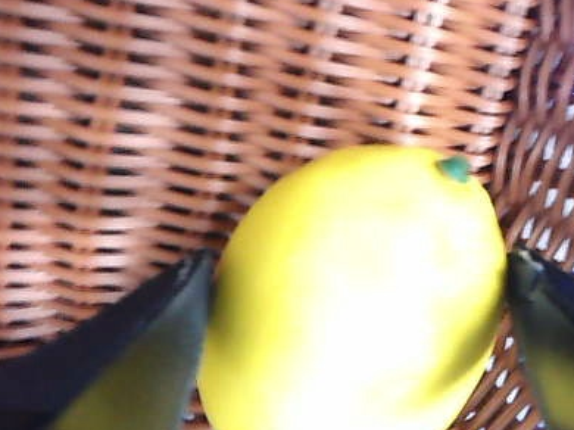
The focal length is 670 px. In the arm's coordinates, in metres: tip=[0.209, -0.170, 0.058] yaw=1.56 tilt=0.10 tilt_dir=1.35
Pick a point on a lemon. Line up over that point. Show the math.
Lemon: pixel (351, 311)
Where the gripper would land: (365, 294)
Offset right in the image ≈ -0.003 m
Offset up in the image ≈ 0.004 m
Image right, in the arm's axes = (cos(yaw), sin(yaw)) = (cos(1.56), sin(1.56)) = (0.011, 1.000)
Image up, in the arm's axes = (-sin(yaw), cos(yaw)) = (-1.000, 0.011)
Move = offset right × image right + offset up × image up = -0.003 × (0.011, 1.000) + 0.004 × (-1.000, 0.011) = (-0.004, -0.003) m
New position = tip + move = (0.209, -0.170) + (-0.004, -0.003) = (0.205, -0.173) m
Length of the move = √((-0.004)² + (-0.003)²) = 0.005 m
Lined up before the move (within 0.02 m)? 0.005 < 0.02, so yes
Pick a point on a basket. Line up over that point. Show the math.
Basket: pixel (100, 31)
Where the gripper would land: (365, 294)
Offset right in the image ≈ -0.050 m
Offset up in the image ≈ 0.041 m
Image right, in the arm's axes = (cos(yaw), sin(yaw)) = (cos(1.56), sin(1.56)) = (0.011, 1.000)
Image up, in the arm's axes = (-sin(yaw), cos(yaw)) = (-1.000, 0.011)
Move = offset right × image right + offset up × image up = -0.050 × (0.011, 1.000) + 0.041 × (-1.000, 0.011) = (-0.042, -0.050) m
New position = tip + move = (0.209, -0.170) + (-0.042, -0.050) = (0.167, -0.220) m
Length of the move = √((-0.042)² + (-0.050)²) = 0.065 m
Lined up before the move (within 0.02 m)? 0.065 ≥ 0.02, so no
